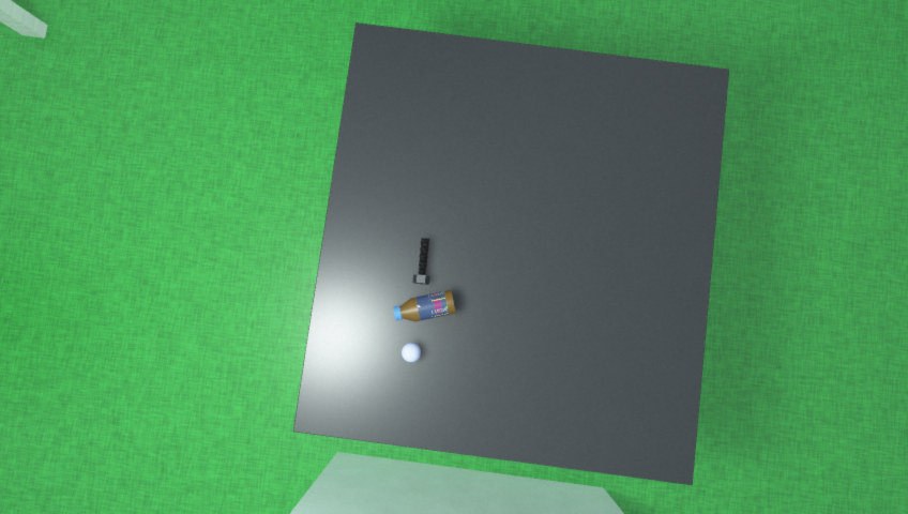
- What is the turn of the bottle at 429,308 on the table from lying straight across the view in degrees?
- About 12 deg.
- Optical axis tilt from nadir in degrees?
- About 5 deg.
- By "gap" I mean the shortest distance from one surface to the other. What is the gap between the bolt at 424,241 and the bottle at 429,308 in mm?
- About 22 mm.
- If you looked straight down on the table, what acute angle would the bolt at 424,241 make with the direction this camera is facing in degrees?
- About 6 deg.
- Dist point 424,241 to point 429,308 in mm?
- About 145 mm.
